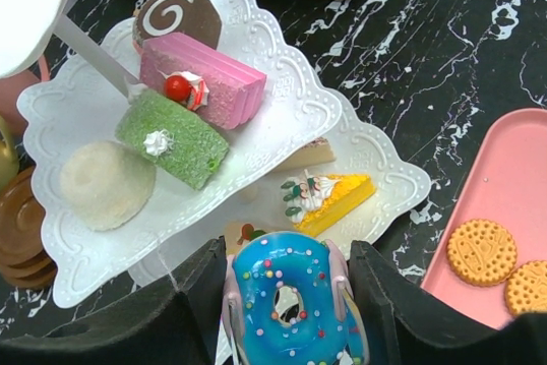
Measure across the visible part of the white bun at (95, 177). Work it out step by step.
Actual size ≈ 5.2 cm
Opposite edges: (68, 158), (140, 210)
Apparent size = √((140 − 68)² + (210 − 158)²) = 89 px
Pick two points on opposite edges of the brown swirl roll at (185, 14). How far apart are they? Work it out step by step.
Actual size ≈ 5.6 cm
Opposite edges: (134, 16), (217, 14)
Apparent size = √((217 − 134)² + (16 − 14)²) = 83 px
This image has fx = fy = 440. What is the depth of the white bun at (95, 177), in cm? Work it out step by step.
Distance from the camera = focal length × actual size ÷ apparent size = 440 × 5.2 ÷ 89 = 25.7 cm
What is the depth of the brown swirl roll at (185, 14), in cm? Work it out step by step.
Distance from the camera = focal length × actual size ÷ apparent size = 440 × 5.6 ÷ 83 = 29.7 cm
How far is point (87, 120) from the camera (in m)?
0.31
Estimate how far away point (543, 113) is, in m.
0.34
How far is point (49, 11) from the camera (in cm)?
14.5
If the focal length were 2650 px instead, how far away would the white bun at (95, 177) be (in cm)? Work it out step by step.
Distance from the camera = focal length × actual size ÷ apparent size = 2650 × 5.2 ÷ 89 = 154.8 cm
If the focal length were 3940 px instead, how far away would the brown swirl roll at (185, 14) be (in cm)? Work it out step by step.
Distance from the camera = focal length × actual size ÷ apparent size = 3940 × 5.6 ÷ 83 = 265.8 cm
